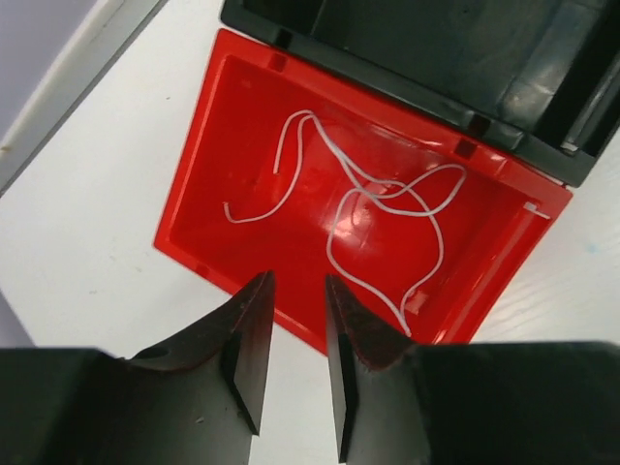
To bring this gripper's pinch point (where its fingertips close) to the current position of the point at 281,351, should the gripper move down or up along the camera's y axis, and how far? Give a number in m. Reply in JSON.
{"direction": "down", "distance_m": 0.071}

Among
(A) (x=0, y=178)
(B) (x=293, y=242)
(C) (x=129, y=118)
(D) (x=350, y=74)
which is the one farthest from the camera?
(A) (x=0, y=178)

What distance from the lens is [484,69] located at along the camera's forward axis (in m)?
0.204

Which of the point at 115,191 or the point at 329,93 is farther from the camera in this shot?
the point at 115,191

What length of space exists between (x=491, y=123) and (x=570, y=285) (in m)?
0.129

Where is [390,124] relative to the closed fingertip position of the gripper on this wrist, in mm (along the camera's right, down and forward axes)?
(38, -63, 6)

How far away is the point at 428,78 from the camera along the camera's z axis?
0.214 m

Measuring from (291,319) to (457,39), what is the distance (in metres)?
0.175

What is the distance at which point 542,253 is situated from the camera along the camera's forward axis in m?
0.216

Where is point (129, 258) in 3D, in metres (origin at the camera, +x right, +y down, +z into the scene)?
(-0.159, 0.018, 0.326)

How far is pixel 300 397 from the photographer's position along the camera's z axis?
0.295 m

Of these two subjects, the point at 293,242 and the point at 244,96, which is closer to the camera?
the point at 244,96

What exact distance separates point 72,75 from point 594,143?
37.6cm

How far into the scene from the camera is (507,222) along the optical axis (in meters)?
0.181

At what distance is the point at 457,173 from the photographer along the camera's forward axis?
0.220m

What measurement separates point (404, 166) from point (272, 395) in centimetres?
20.6

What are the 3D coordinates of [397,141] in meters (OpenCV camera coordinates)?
(0.051, -0.057, 0.226)

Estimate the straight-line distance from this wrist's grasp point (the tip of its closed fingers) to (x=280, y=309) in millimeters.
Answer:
50

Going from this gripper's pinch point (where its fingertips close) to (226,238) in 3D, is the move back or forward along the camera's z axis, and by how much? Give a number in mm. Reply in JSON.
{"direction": "forward", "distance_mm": 80}

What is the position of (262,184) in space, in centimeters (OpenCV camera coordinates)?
(-3.4, -3.6, 25.7)

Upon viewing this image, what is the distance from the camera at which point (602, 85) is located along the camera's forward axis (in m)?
0.156

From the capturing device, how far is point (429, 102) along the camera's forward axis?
0.148 meters

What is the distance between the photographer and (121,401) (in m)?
0.040

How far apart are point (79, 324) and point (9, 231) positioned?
118 mm

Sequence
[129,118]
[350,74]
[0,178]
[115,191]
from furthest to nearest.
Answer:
1. [0,178]
2. [115,191]
3. [129,118]
4. [350,74]

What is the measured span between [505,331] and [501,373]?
0.230 metres

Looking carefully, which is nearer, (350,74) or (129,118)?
(350,74)
